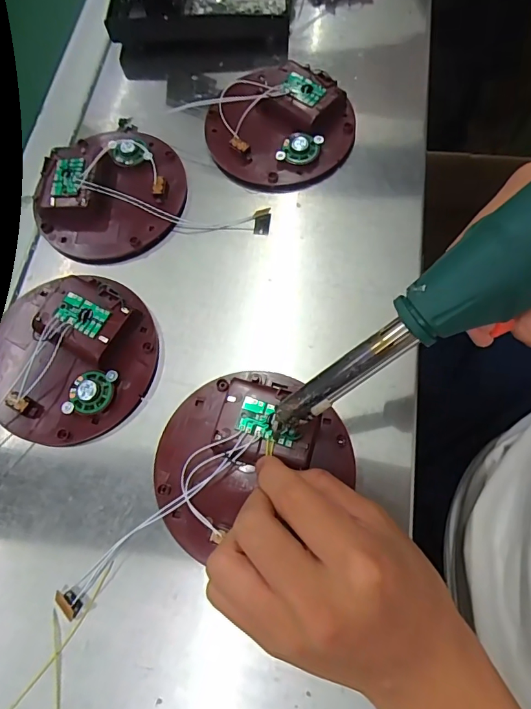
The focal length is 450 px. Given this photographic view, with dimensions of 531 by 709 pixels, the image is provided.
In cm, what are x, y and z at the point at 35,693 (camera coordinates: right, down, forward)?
(-12.8, 18.9, 25.0)

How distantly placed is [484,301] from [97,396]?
233mm

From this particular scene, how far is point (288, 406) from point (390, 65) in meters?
1.44

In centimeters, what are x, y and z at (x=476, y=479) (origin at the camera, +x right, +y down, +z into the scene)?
(16.8, 10.0, 35.6)

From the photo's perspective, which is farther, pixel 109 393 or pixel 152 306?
pixel 152 306

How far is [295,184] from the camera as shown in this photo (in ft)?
1.17

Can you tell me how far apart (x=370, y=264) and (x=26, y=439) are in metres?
0.27

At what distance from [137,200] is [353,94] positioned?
1419mm

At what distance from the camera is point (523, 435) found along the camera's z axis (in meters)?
0.34

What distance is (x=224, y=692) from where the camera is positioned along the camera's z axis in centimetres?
24.3

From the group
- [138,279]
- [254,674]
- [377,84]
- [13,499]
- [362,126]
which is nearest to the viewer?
[254,674]

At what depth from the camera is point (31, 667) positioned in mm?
253

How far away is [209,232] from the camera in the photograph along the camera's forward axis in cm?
34.8

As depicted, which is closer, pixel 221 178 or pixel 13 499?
pixel 13 499

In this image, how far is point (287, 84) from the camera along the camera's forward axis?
0.37 metres

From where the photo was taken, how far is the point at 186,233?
0.35 meters

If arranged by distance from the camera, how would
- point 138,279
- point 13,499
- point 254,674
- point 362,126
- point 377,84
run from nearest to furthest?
point 254,674 → point 13,499 → point 138,279 → point 377,84 → point 362,126

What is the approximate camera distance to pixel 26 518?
0.28 m

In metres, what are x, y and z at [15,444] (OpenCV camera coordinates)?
(-0.164, 0.059, 0.293)

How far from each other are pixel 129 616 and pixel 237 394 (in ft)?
0.47

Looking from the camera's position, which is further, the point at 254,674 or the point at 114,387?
the point at 114,387

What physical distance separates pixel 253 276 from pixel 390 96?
4.860 feet

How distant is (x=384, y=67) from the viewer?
1.34 m
